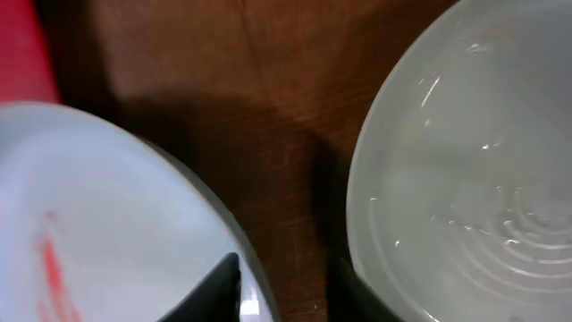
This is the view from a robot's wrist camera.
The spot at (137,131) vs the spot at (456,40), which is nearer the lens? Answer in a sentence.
Out of the spot at (137,131) and the spot at (456,40), closest to the camera is the spot at (456,40).

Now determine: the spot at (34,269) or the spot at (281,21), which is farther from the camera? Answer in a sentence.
Of the spot at (34,269) and the spot at (281,21), the one with the larger depth is the spot at (34,269).

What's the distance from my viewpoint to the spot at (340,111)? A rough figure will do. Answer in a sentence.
The camera sees the spot at (340,111) at a depth of 13 centimeters.

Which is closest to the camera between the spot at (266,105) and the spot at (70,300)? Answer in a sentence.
Of the spot at (266,105) and the spot at (70,300), the lower depth value goes to the spot at (266,105).

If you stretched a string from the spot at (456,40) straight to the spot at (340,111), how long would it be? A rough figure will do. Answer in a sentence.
The real-world distance between the spot at (456,40) and the spot at (340,111) is approximately 5 centimeters.

